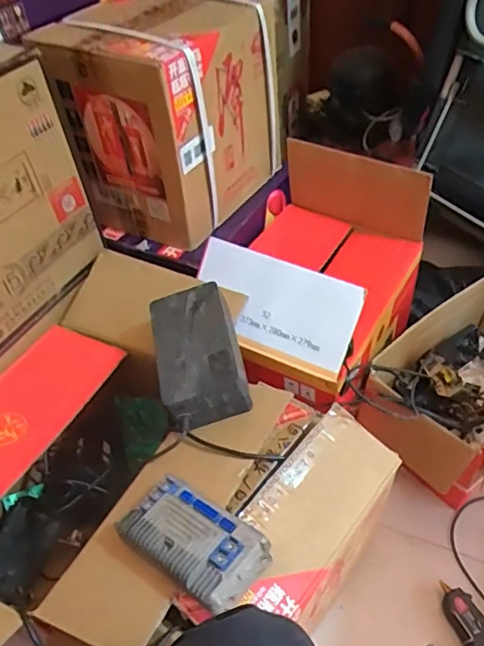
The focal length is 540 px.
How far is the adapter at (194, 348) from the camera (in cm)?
74.2
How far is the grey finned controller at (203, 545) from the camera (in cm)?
58.8
